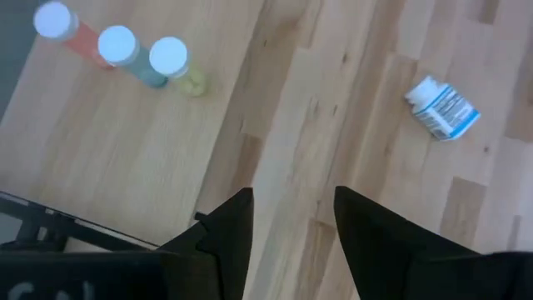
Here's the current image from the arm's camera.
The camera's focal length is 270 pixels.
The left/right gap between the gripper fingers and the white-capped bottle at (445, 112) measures 0.214 m to the right.
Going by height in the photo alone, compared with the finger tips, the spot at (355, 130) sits higher.
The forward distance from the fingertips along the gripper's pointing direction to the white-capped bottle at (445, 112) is 0.243 m.
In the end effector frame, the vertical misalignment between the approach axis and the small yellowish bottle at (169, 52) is 0.057 m up.
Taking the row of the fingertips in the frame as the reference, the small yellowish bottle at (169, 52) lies above it.
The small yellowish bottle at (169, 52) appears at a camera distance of 0.182 m.
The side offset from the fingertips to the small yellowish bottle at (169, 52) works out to 0.078 m to the left.
